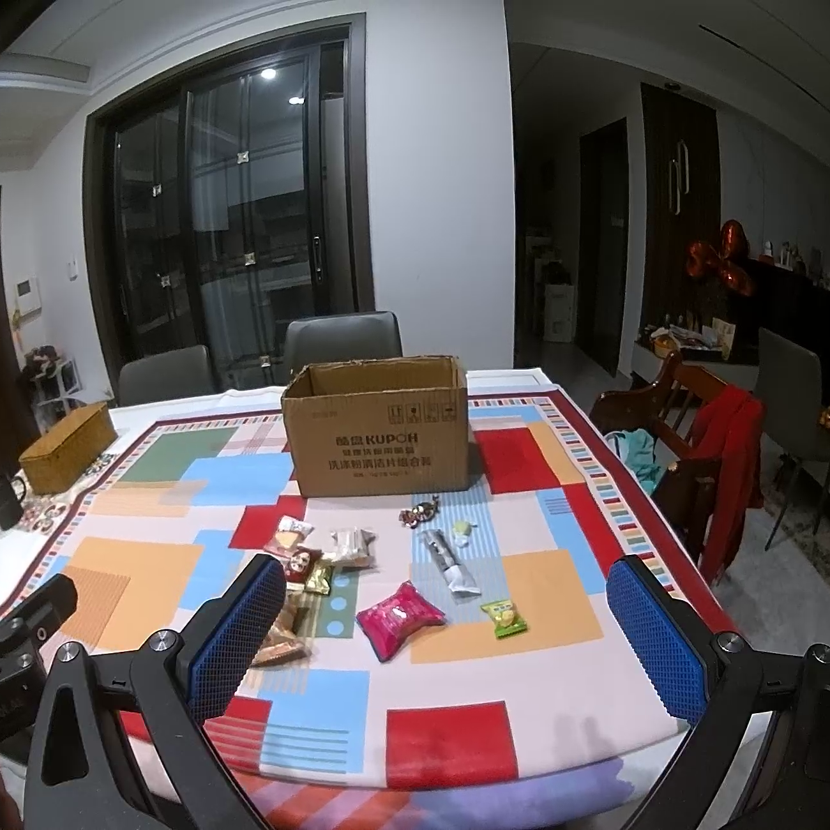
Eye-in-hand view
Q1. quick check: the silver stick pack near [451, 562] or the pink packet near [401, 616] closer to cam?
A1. the pink packet

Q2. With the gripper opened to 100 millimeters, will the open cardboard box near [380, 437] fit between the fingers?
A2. no

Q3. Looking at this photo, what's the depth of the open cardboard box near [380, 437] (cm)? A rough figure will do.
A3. 48 centimeters

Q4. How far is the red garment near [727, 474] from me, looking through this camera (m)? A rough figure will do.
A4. 0.63 meters

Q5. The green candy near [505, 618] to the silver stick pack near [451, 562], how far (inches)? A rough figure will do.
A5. 3 inches

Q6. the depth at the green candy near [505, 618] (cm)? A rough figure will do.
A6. 34 centimeters

